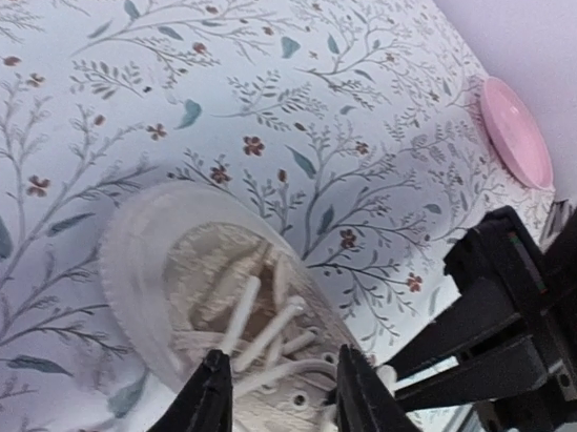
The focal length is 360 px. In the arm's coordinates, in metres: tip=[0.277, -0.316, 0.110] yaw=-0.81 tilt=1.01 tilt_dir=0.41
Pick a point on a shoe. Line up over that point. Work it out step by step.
Shoe: at (199, 283)
Going straight down, the gripper lands at: (193, 357)
Offset right in the picture ≈ -0.011 m
Offset up in the picture ≈ 0.032 m
Picture right, in the arm's axes = (cos(yaw), sin(yaw)) = (cos(-0.81), sin(-0.81)) = (0.689, -0.724)
Picture up, in the arm's axes = (-sin(yaw), cos(yaw)) = (0.724, 0.689)
Move = offset right × picture right + offset up × picture up = -0.011 × (0.689, -0.724) + 0.032 × (0.724, 0.689) = (0.016, 0.030) m
New position = tip + move = (0.277, -0.316) + (0.016, 0.030) = (0.293, -0.286) m
Length of the move = √(0.016² + 0.030²) = 0.034 m
Lined up already (within 0.02 m)? 0.034 ≥ 0.02, so no
